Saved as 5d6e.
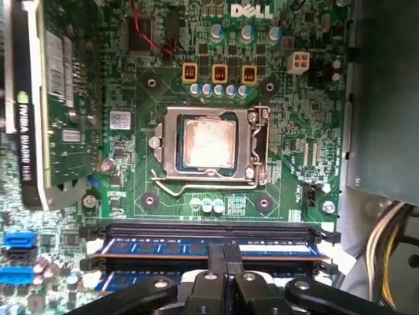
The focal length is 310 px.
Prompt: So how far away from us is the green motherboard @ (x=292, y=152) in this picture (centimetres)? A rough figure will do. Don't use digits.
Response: Twenty-one centimetres.

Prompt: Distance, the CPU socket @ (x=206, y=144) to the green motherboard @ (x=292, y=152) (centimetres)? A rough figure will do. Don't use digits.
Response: Six centimetres.

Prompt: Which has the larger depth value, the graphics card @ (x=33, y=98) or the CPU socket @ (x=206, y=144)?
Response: The CPU socket.

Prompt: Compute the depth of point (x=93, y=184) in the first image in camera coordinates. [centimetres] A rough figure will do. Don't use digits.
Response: Twenty centimetres.

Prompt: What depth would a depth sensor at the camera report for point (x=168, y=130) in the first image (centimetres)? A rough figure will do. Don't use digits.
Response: Twenty centimetres.

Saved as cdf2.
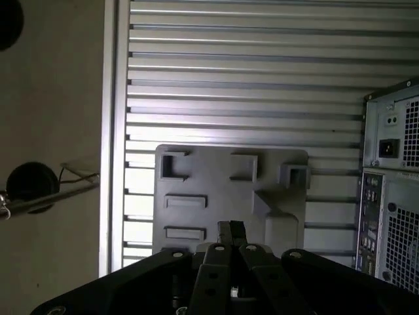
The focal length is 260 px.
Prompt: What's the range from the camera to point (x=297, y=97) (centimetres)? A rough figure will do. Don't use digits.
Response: Thirty-seven centimetres.

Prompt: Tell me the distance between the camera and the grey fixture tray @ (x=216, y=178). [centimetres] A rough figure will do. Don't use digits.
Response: Thirty-seven centimetres.

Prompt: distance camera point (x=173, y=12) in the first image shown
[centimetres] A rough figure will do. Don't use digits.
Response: Nineteen centimetres.

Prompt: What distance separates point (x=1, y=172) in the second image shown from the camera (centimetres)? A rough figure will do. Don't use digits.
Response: One hundred eighteen centimetres.

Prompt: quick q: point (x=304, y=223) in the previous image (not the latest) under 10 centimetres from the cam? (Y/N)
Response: N.

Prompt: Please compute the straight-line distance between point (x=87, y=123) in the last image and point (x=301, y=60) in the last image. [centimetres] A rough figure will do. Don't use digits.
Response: One hundred four centimetres.

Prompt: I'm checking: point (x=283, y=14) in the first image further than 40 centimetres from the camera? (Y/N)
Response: N.

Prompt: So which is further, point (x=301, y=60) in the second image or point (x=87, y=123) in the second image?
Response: Point (x=87, y=123) in the second image.

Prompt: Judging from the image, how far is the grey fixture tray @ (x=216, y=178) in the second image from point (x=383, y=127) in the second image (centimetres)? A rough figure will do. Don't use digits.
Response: Twenty-three centimetres.

